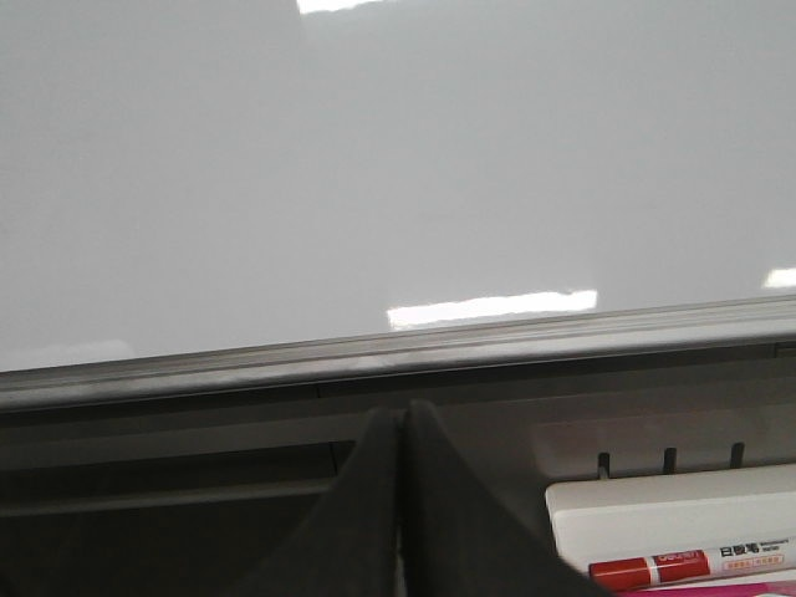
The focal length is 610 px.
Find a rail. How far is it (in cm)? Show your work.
Location: (398, 350)
Endpoints: (396, 333), (399, 372)
Apparent size = sqrt((399 - 396)**2 + (372 - 333)**2) = 39 px
Real size ~ 1.9 cm
Distance from the camera = focal length * real size / apparent size = 610 * 1.9 / 39 = 29.7 cm
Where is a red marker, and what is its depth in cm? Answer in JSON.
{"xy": [682, 569], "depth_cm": 33.6}
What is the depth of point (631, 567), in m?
0.341
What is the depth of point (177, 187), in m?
0.326
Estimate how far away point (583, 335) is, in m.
0.295
